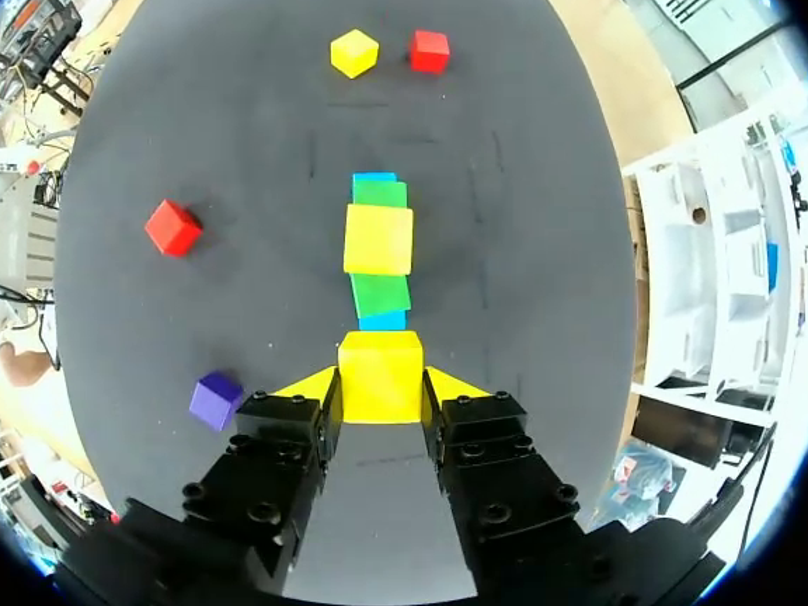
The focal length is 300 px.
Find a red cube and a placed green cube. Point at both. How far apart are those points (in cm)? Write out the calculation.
Red cube: at (431, 52), depth ≈ 21.3 cm
Placed green cube: at (378, 295), depth ≈ 15.8 cm
Gap across the image ≈ 20.8 cm
Depth gap = 21.3 - 15.8 = 5.5 cm
Distance = sqrt(gap across the image^2 + depth gap^2) = sqrt(20.8^2 + 5.5^2) = 21.5 cm
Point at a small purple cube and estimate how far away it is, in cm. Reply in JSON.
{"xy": [216, 396], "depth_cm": 16.4}
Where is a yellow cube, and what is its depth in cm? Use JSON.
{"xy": [352, 52], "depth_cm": 20.0}
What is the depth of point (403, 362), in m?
0.098
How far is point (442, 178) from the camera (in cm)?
23.0
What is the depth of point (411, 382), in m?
0.098
